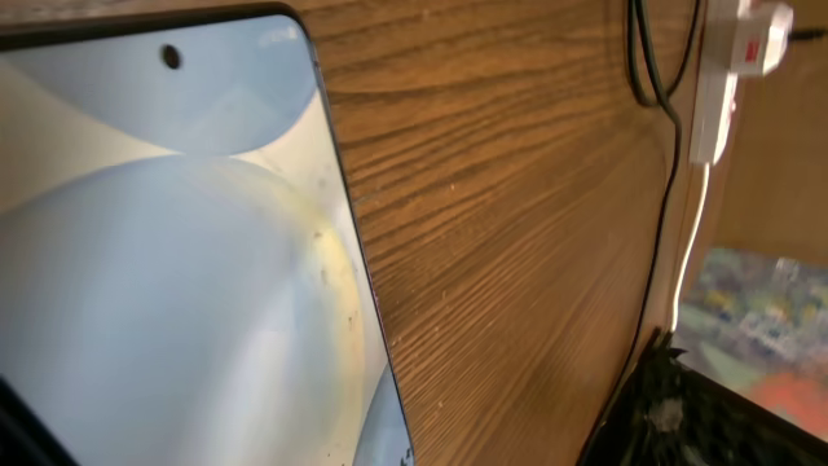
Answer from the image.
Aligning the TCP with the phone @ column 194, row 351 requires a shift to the left.
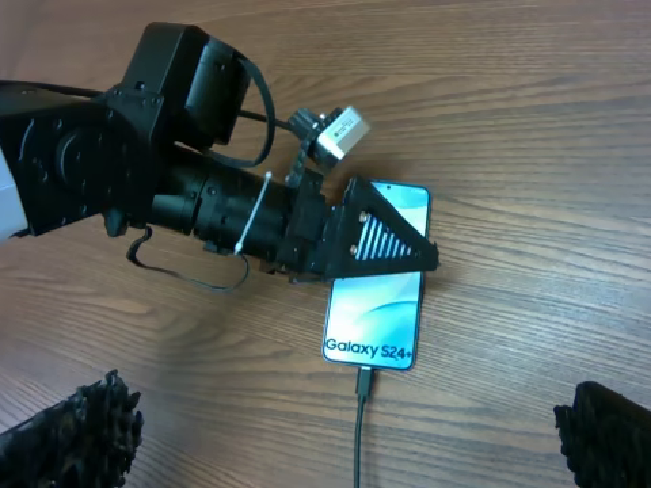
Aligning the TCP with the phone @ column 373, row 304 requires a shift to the right.
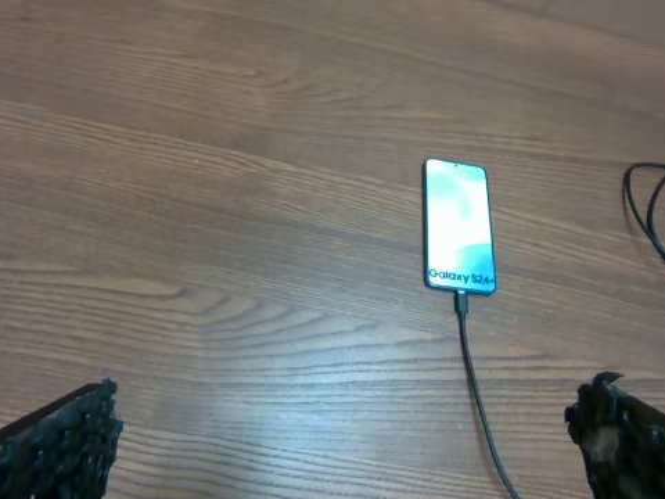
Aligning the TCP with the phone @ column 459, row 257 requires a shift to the right.
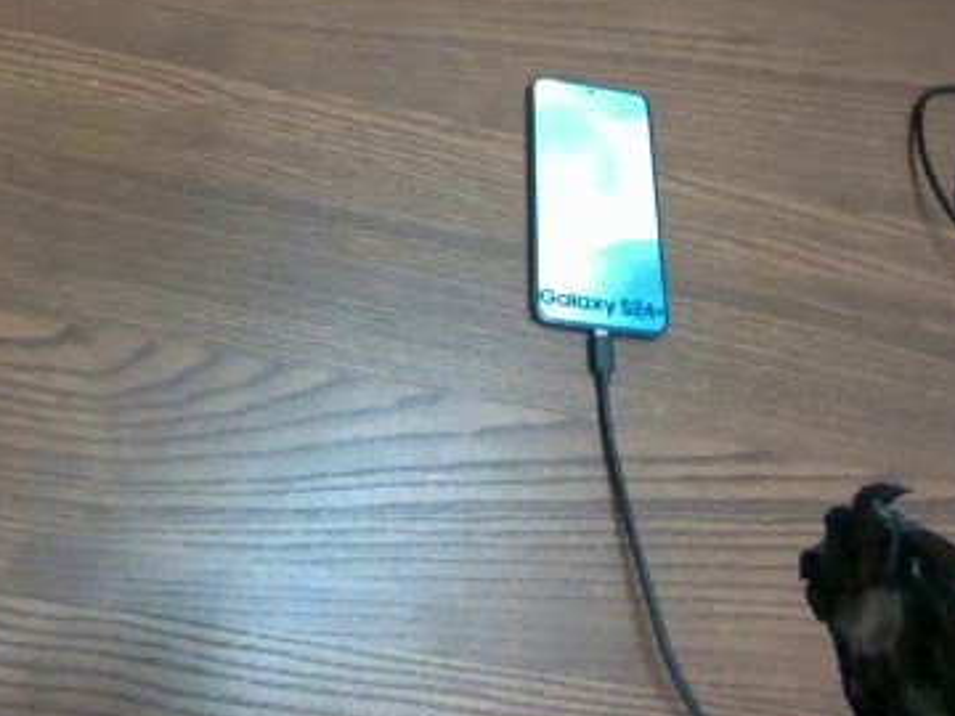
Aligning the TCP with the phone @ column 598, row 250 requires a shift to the right.
